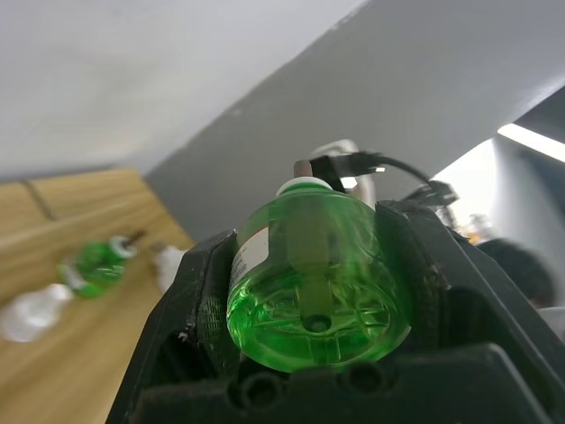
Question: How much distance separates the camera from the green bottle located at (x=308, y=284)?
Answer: 78 mm

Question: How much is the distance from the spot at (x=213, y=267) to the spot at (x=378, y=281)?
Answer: 37 mm

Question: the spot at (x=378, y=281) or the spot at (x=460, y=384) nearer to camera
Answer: the spot at (x=460, y=384)

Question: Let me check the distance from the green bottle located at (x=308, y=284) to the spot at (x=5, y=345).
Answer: 304 mm

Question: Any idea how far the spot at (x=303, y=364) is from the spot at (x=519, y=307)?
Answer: 52 mm

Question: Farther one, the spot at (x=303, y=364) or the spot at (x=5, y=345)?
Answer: the spot at (x=5, y=345)

